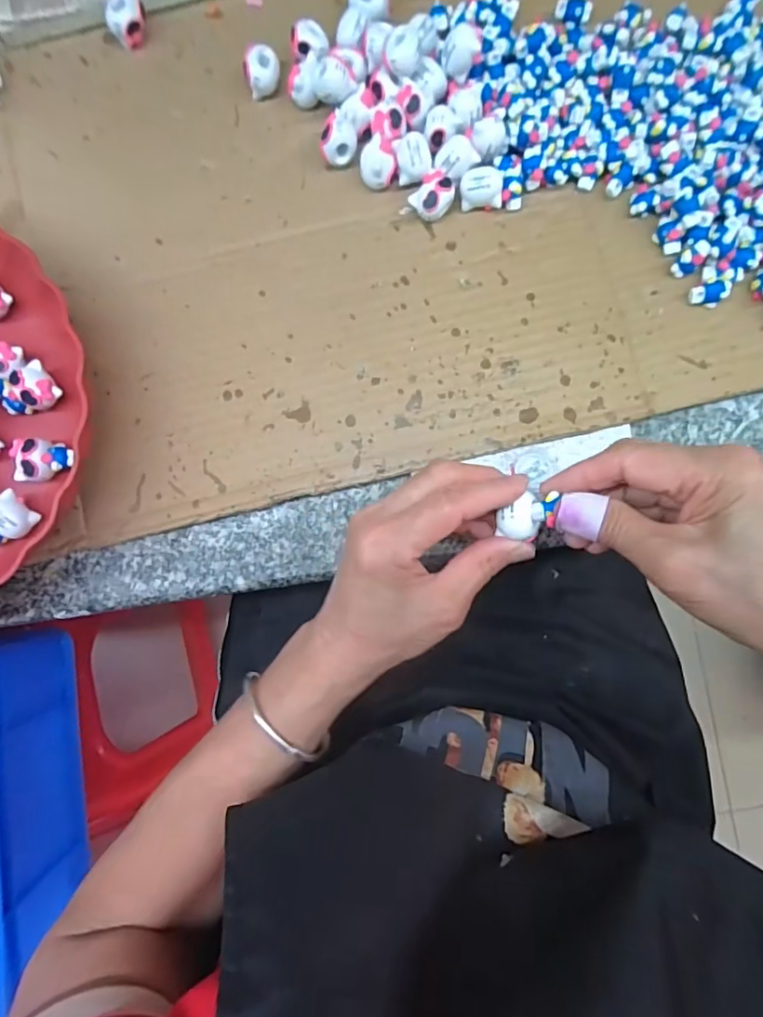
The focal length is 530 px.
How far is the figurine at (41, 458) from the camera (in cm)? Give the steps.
Opposite edges: (8, 454), (75, 454)
Actual size: about 4.0 cm
Size in the image = 75 - 8 = 67 px
Depth = focal length * actual size / size in the image = 530 * 4.0 / 67 = 31.6 cm
